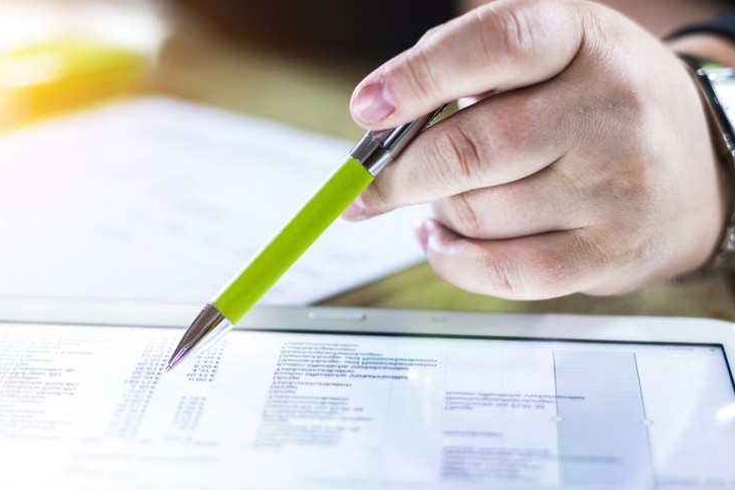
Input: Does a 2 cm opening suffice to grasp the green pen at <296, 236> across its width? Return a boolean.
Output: True
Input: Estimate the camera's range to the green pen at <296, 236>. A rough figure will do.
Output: 38 cm
